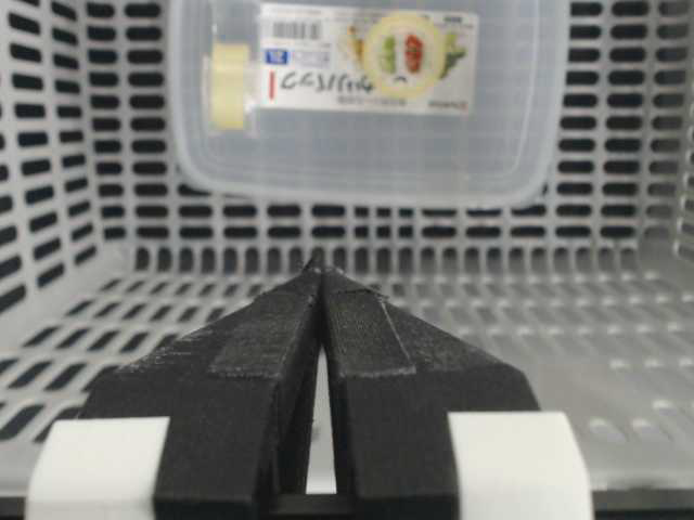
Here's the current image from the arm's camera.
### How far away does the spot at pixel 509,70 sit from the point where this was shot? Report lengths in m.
0.367m

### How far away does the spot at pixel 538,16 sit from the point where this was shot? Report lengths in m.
0.363m

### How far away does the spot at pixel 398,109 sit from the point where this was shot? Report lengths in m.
0.369m

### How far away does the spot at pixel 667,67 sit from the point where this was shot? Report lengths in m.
0.437m

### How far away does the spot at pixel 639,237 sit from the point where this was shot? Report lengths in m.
0.455m

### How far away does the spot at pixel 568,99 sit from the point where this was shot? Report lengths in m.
0.446m

